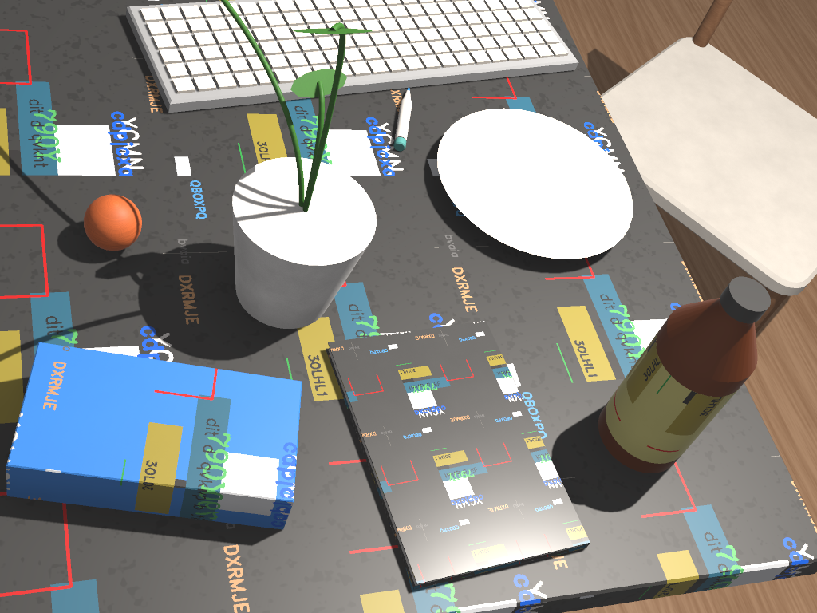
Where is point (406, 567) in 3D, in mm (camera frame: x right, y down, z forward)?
(-1, 176, 752)

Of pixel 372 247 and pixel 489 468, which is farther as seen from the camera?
pixel 372 247

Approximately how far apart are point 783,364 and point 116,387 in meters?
1.725

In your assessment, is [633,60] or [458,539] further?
[633,60]

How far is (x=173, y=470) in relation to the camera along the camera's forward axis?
0.708m

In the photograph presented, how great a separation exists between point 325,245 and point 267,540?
0.207 metres

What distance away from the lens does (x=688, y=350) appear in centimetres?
76.3

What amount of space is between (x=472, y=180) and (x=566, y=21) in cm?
185.4

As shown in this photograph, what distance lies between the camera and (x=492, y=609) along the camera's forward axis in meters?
0.752

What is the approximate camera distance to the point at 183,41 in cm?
100.0

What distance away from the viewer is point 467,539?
0.768 m

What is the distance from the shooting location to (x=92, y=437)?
0.707 m

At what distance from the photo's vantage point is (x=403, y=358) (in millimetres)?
851

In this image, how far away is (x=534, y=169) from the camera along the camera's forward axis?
103.7 centimetres

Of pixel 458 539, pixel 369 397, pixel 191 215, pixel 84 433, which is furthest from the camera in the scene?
pixel 191 215

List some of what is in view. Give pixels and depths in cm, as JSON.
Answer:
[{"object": "pen", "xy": [403, 122], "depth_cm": 101.9}, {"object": "box", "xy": [156, 437], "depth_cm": 71.9}]

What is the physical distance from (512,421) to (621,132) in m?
1.010

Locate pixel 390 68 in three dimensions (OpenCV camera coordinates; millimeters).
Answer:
(-17, -225, 1053)
